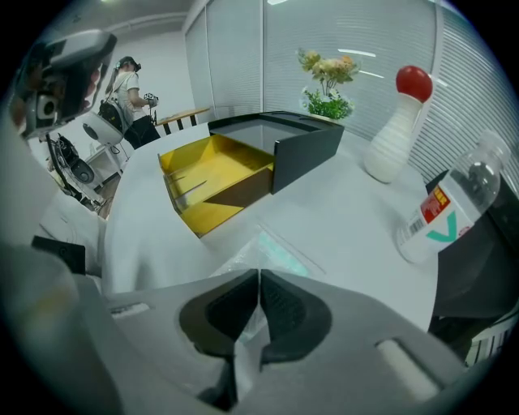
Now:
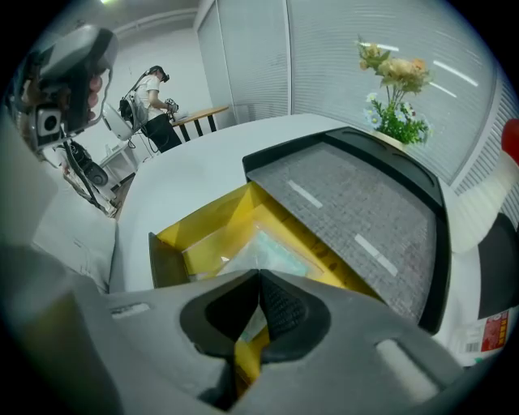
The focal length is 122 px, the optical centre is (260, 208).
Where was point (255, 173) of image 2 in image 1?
[214, 130]
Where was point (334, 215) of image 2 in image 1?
[242, 134]
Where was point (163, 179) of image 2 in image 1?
[157, 152]
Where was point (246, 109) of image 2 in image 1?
[227, 110]
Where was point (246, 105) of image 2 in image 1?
[227, 107]
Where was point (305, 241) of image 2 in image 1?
[240, 161]
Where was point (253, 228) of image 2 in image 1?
[213, 160]
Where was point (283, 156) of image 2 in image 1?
[231, 124]
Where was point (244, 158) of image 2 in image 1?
[209, 122]
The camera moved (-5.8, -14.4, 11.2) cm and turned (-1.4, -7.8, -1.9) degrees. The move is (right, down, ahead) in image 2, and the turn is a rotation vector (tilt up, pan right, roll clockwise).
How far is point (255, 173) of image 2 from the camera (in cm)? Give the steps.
Match in image 1: (214, 130)
Lens distortion: too large to triangulate
Depth by eye ≈ 13.1 cm
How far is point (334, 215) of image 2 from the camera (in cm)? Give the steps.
Match in image 1: (242, 134)
Lens distortion: too large to triangulate
Depth by eye ≈ 8.7 cm
